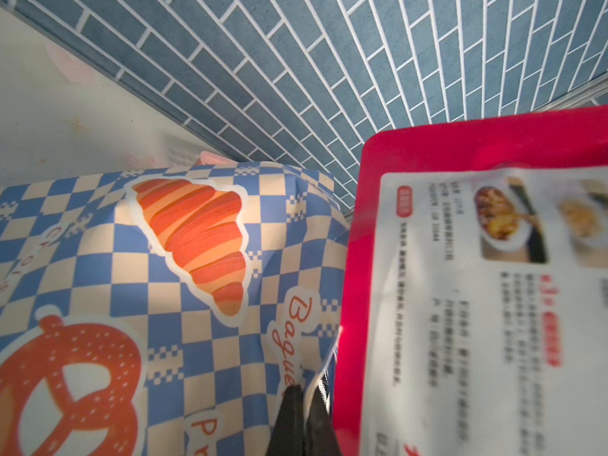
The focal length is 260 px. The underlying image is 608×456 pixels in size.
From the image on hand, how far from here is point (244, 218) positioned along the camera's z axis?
131 millimetres

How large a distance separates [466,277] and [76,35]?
567 millimetres

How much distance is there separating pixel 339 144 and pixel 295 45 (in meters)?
0.281

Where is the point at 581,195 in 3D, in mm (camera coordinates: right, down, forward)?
(75, -8, 70)

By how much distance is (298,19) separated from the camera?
1.429ft

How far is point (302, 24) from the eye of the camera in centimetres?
44.3

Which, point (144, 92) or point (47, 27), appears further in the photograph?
point (144, 92)

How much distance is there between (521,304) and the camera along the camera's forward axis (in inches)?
2.52

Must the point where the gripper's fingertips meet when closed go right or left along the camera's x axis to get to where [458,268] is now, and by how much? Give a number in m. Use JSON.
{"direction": "right", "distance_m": 0.045}

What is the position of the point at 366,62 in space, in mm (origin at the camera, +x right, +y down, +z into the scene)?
(125, -308, 527)

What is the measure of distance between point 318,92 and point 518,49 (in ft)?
1.486

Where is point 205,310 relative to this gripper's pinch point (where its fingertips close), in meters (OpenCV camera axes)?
(-0.048, -0.017, 0.032)

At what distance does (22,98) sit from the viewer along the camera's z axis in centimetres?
30.9

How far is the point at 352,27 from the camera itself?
0.465m

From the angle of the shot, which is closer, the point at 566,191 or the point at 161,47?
the point at 566,191

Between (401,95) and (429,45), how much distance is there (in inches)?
4.10

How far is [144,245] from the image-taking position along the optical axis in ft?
0.395

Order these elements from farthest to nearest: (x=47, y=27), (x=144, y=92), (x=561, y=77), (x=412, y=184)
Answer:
(x=561, y=77) → (x=144, y=92) → (x=47, y=27) → (x=412, y=184)

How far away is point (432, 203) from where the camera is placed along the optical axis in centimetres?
8.3

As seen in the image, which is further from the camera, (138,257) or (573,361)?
(138,257)

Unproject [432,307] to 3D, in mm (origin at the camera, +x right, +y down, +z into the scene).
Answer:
(37, 22, 72)

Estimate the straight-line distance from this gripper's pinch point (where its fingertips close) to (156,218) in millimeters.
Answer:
98

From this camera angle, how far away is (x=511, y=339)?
2.45 inches

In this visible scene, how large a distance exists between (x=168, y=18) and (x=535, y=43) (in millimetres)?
737

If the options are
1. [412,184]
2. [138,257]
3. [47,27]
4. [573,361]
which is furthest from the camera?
[47,27]

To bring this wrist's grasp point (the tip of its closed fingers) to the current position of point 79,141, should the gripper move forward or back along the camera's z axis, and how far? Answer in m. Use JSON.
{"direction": "forward", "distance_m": 0.249}

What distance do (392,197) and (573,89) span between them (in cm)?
105.5
